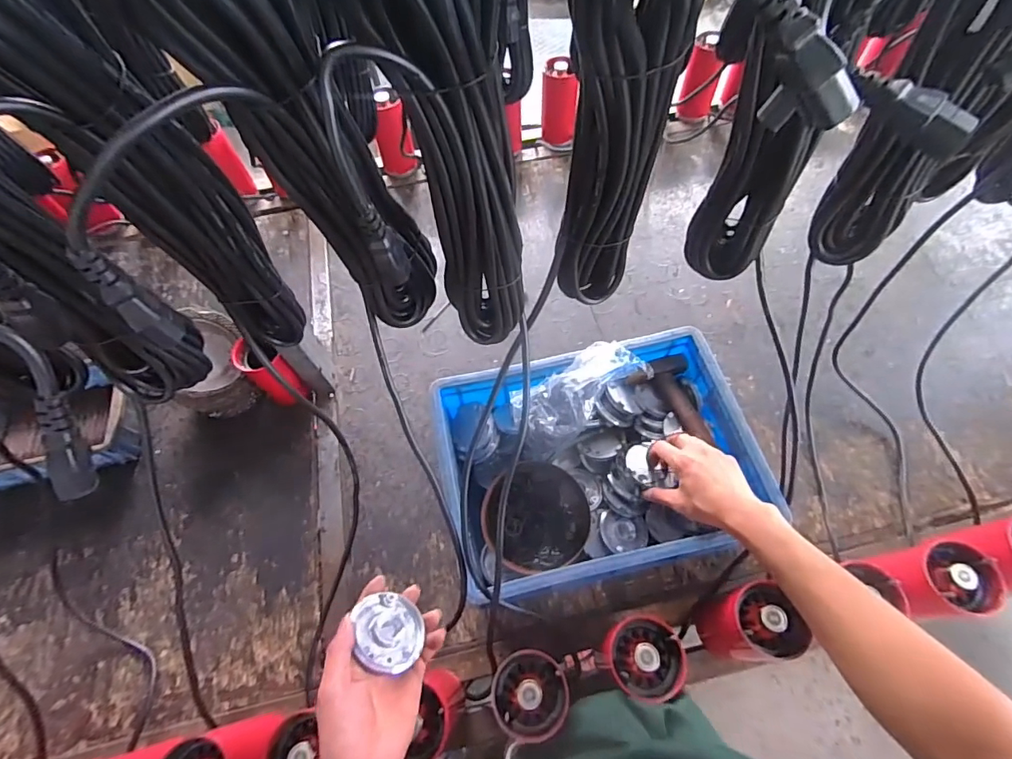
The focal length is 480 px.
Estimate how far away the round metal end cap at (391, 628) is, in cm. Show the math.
Edges: (387, 591), (387, 676)
Actual span ≈ 8.2 cm
Apparent span = 676 − 591 = 85 px
Depth = focal length × actual span ÷ apparent span = 480 × 8.2 ÷ 85 = 46.3 cm
